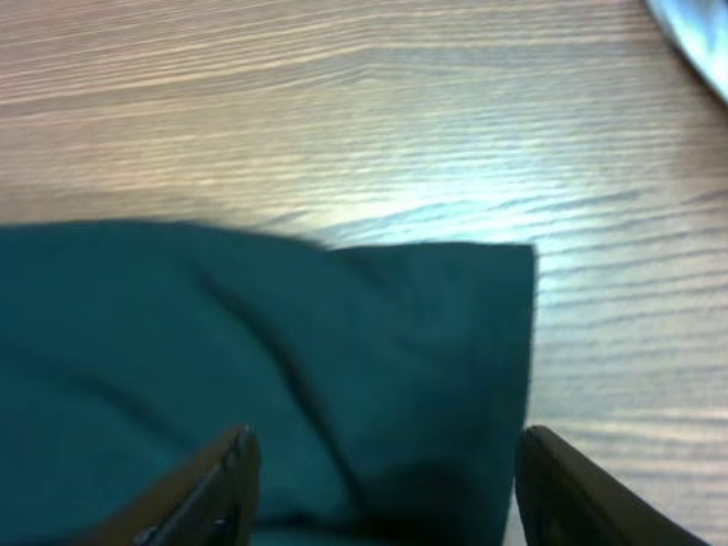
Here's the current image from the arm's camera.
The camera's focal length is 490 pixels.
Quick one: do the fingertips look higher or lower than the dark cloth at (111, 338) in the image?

Lower

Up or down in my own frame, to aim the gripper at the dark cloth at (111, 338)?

Down

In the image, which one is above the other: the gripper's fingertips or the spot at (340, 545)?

The gripper's fingertips

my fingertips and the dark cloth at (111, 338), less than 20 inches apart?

Yes

